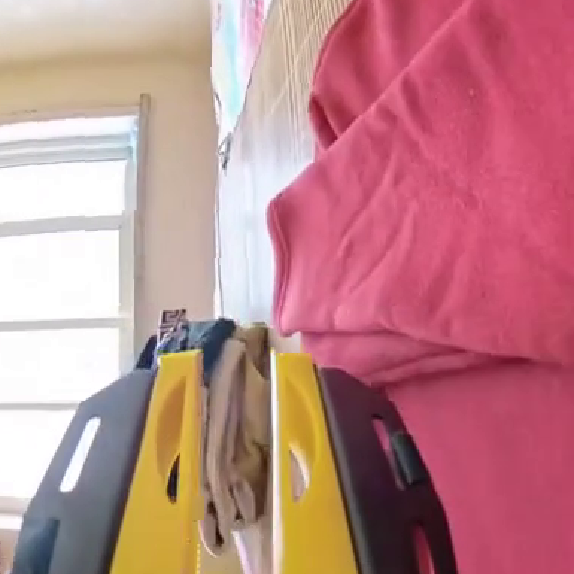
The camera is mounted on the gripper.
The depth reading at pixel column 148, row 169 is 1.63 m.
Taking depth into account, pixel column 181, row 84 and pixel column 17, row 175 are 0.88 m apart.
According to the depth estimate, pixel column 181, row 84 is 1.67 m from the camera.
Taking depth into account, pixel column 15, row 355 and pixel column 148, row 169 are 1.06 m apart.
